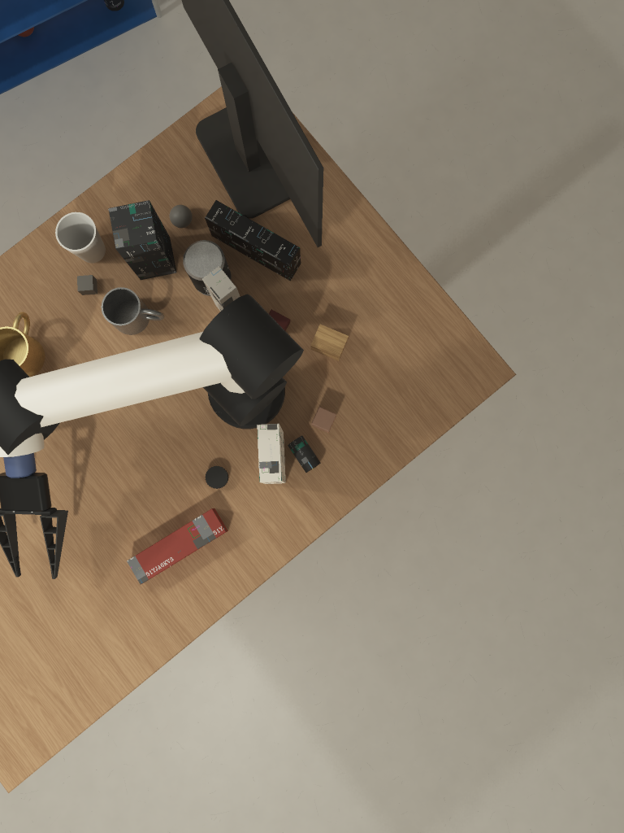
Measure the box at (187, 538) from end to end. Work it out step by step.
True size ≈ 18.0 cm
Opposite edges: (133, 572), (220, 519)
Size in pixels = √((220 - 133)² + (572 - 519)²) = 102 px
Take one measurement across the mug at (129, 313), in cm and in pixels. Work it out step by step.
True size ≈ 9.1 cm
Opposite edges: (105, 295), (146, 326)
Size in pixels = √((146 - 105)² + (326 - 295)²) = 51 px
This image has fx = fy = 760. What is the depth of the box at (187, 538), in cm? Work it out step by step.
Distance from the camera = focal length × true size / size in pixels = 760 × 18.0 / 102 = 134.1 cm
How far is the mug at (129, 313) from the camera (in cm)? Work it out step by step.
Distance from the camera = focal length × true size / size in pixels = 760 × 9.1 / 51 = 135.6 cm
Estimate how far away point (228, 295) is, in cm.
127.2
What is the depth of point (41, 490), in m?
1.233
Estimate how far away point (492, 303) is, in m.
2.250
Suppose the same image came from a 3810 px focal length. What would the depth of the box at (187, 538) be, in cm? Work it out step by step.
Distance from the camera = focal length × true size / size in pixels = 3810 × 18.0 / 102 = 672.4 cm
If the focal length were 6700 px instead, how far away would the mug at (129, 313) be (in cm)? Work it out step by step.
Distance from the camera = focal length × true size / size in pixels = 6700 × 9.1 / 51 = 1195.5 cm
